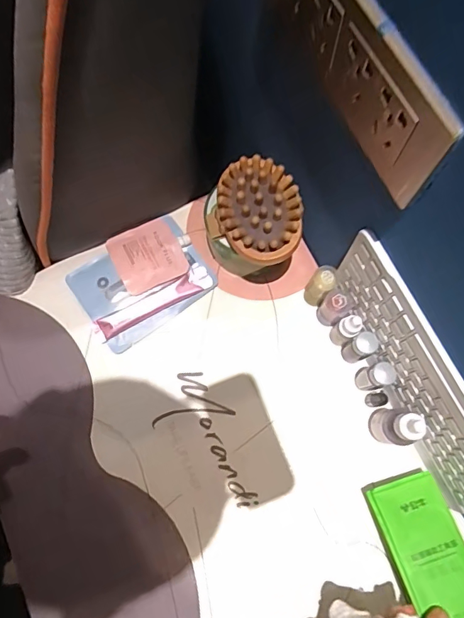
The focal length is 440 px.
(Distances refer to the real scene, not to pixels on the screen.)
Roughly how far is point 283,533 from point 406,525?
0.112 m

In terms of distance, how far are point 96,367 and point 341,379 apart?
10.20 inches

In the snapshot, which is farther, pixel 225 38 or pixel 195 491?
pixel 195 491

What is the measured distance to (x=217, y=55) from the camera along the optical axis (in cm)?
40.5

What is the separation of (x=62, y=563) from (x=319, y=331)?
34.0 cm

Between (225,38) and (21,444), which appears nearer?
(225,38)

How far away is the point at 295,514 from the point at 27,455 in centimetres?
27.3

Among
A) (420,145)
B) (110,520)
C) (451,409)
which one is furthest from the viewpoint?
(420,145)

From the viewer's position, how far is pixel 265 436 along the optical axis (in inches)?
17.53

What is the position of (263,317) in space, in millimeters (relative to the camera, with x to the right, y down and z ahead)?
(34, 9, 482)

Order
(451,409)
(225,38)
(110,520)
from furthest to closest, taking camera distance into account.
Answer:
1. (110,520)
2. (225,38)
3. (451,409)

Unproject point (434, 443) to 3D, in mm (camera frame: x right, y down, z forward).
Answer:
(182, 121, 397)

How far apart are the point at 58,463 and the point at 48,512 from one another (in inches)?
1.82

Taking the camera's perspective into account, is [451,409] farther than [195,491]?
No

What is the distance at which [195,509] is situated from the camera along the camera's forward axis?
0.430 meters

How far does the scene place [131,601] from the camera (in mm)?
410

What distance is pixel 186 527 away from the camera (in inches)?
16.71

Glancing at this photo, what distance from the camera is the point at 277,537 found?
0.422 meters

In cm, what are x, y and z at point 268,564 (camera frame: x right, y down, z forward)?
(3.4, 24.2, 41.7)

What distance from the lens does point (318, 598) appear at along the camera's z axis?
40.6cm

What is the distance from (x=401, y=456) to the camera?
0.443 metres

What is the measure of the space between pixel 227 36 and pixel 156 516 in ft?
1.473

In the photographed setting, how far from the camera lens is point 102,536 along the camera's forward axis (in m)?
0.427
